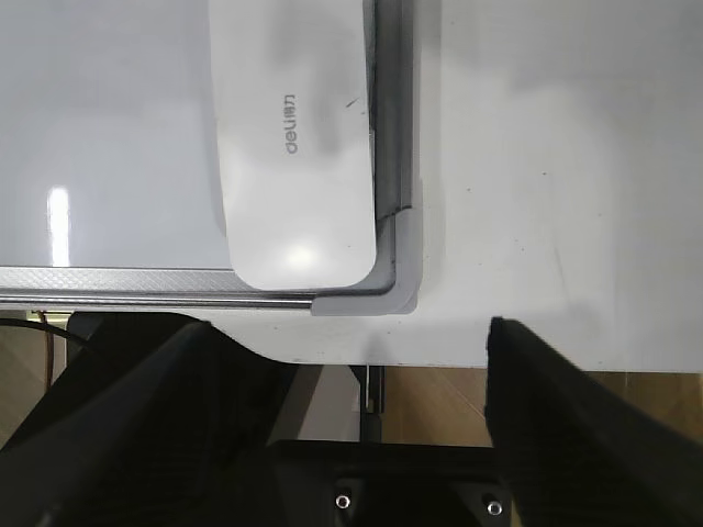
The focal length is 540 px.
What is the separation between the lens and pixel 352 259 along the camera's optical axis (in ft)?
0.776

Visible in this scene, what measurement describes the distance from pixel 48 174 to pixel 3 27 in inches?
2.89

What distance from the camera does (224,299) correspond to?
266 millimetres

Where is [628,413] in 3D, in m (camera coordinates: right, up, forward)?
(0.040, -0.025, 0.078)

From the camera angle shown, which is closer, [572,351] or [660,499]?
[660,499]

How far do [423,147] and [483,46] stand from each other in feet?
0.174

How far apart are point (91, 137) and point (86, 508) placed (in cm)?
24.1

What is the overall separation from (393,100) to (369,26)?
34mm

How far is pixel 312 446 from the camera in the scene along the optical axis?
0.286 metres

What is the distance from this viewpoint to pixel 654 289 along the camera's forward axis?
26.1cm

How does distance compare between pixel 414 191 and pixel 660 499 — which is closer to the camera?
pixel 660 499

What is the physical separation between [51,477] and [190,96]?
0.224 meters

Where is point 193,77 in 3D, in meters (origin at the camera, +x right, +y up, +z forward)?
(-0.077, 0.080, 0.260)

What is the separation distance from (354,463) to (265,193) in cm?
14.5

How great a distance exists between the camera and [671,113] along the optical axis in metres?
0.249

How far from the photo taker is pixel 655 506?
0.061 metres

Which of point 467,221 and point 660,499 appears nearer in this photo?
point 660,499

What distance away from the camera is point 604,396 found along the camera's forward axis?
0.273ft

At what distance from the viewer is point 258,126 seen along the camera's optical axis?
0.236m

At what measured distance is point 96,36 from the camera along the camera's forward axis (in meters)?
0.262

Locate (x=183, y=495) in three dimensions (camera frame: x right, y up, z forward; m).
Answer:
(-0.030, -0.045, 0.096)
